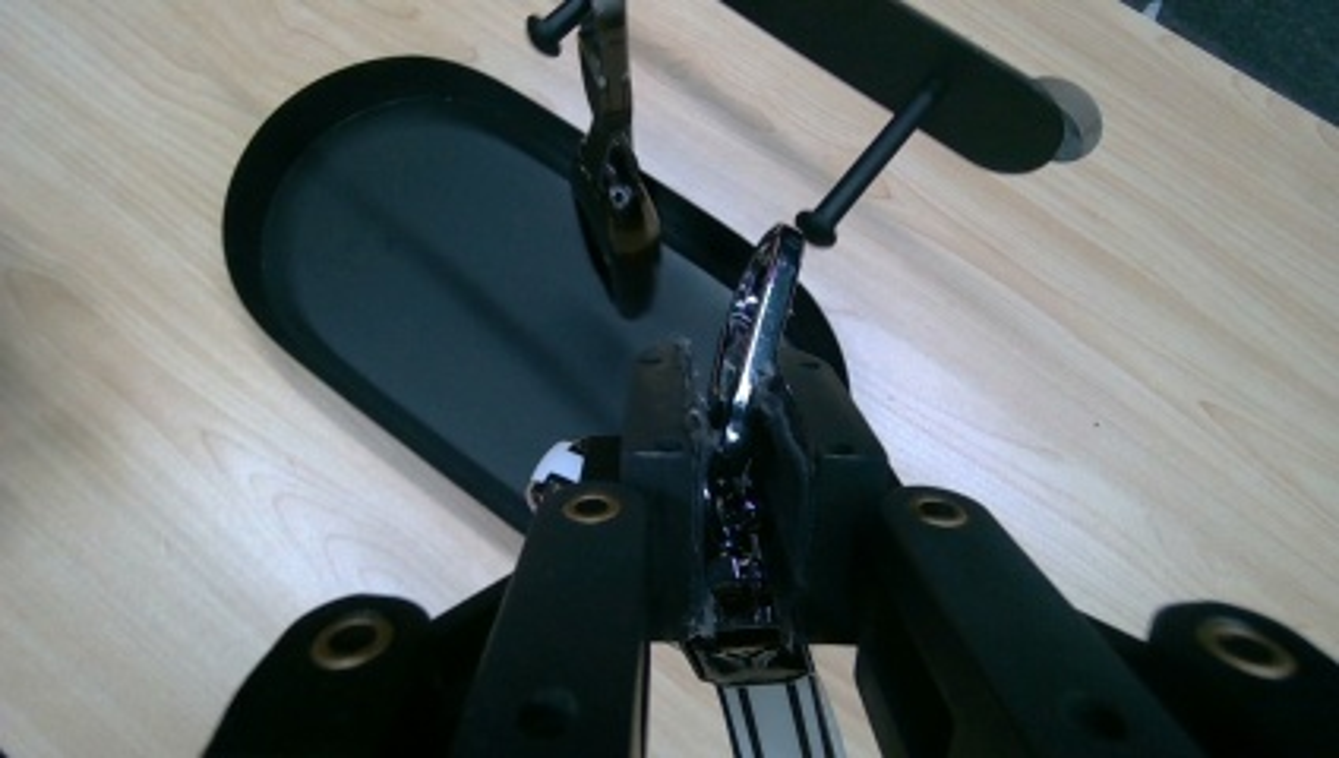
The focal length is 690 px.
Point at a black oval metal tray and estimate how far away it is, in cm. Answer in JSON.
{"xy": [412, 270], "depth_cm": 32.2}
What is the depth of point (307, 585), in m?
0.292
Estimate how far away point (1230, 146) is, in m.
0.350
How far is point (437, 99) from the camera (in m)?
0.340
